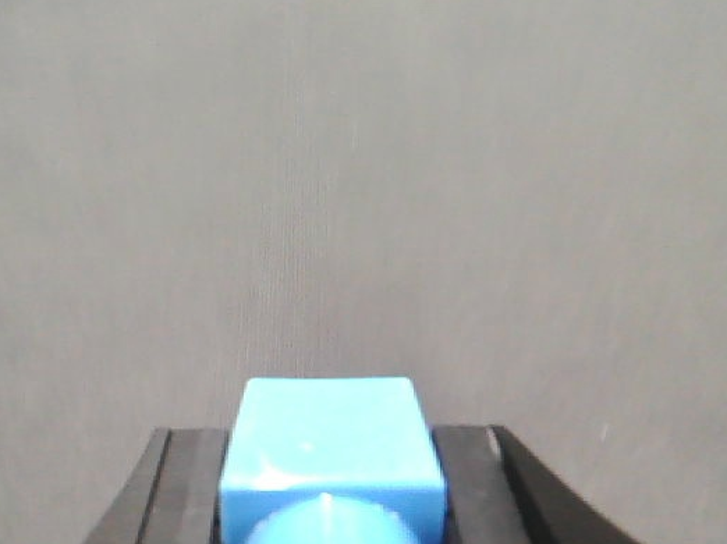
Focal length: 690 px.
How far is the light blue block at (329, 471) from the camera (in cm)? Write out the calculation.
True span ≈ 3.0 cm
Edge pixels: (222, 472), (438, 470)
Apparent span = sqrt((438 - 222)^2 + (472 - 470)^2) = 216 px
Distance = focal length * true span / apparent span = 690 * 3.0 / 216 = 9.6 cm
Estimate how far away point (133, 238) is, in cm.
41.0
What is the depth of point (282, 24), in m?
0.549
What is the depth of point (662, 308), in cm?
36.5
